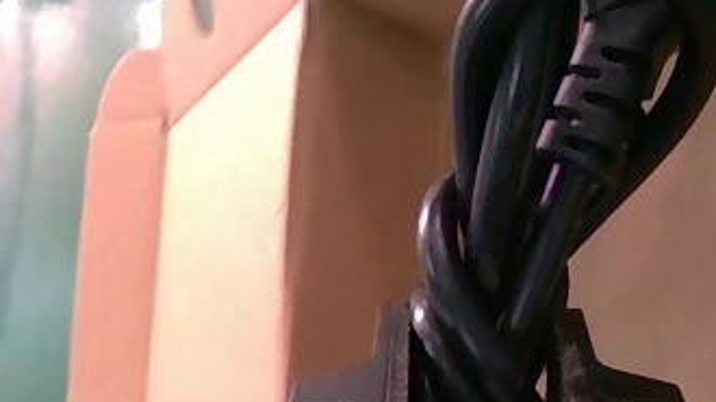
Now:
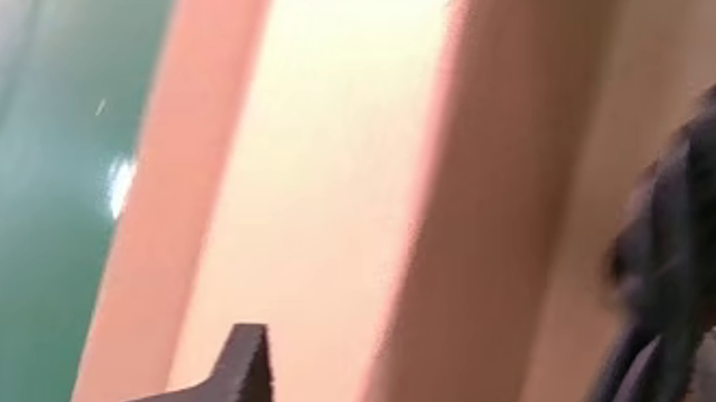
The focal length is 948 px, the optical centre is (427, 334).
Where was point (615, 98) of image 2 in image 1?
hidden
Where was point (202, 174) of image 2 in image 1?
[130, 368]
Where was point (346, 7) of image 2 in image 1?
[212, 208]
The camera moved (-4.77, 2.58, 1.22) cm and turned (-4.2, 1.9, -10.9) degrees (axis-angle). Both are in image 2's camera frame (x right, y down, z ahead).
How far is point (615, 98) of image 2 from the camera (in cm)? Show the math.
Match in image 1: hidden, so can't triangulate
Depth ≈ 26.8 cm
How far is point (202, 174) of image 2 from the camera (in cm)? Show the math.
Match in image 1: (130, 368)
Lens distortion: small
Without the rotation = (130, 368) rotated by (4.2, -1.9, 10.9) degrees = (100, 238)
Shift in x = 100 − 202 = -102 px
Pixels from centre = 100 − 427 = -327 px
Depth = (focal length × move right − pixels from centre × move ahead) ÷ shift = (948 × (-4.77) − (-327) × 1.22) ÷ (-102) = (-4521.96 − (-398.94)) ÷ (-102) = -4123.02 ÷ (-102) = 40.4 cm
